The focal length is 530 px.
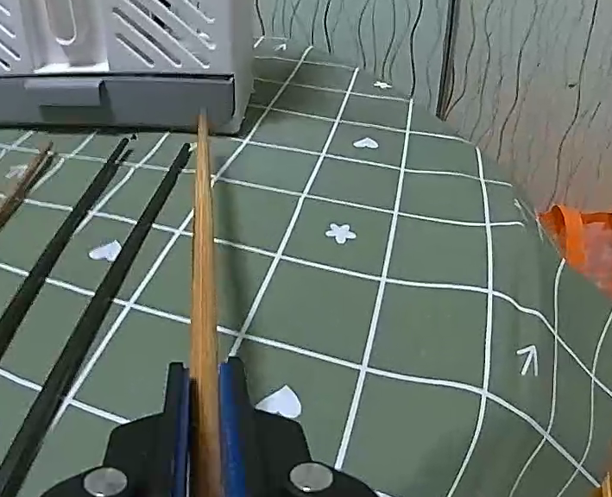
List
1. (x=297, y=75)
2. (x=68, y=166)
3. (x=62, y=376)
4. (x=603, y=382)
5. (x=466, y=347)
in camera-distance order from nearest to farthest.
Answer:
(x=62, y=376) → (x=466, y=347) → (x=603, y=382) → (x=68, y=166) → (x=297, y=75)

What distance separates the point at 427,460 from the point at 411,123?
0.808ft

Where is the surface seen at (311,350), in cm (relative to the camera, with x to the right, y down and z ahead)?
(0.3, 3.8, 19.9)

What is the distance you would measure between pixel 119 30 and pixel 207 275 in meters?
0.203

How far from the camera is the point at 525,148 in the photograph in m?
0.679

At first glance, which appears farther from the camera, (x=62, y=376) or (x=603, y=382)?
(x=603, y=382)

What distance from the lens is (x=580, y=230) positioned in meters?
0.552

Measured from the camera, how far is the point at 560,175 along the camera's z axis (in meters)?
0.686

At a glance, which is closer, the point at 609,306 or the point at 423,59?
the point at 609,306

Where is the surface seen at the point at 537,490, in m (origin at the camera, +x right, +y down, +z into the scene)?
(0.110, 0.107, 0.208)

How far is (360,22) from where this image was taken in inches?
25.57

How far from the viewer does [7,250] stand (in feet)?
0.741

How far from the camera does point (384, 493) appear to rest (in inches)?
6.12

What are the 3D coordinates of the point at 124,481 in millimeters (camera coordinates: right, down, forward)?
(-26, 35, 70)

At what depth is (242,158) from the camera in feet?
0.998

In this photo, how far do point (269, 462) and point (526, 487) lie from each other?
0.565ft

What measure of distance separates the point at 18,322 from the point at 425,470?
16.7 cm

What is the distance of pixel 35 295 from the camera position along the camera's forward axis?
205 mm

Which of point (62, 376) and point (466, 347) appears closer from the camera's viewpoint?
point (62, 376)

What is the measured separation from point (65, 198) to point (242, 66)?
0.453 feet

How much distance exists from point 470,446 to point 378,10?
0.592m

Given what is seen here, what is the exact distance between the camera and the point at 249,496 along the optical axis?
0.242ft

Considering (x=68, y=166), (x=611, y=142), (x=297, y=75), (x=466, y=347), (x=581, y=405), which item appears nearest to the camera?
(x=466, y=347)
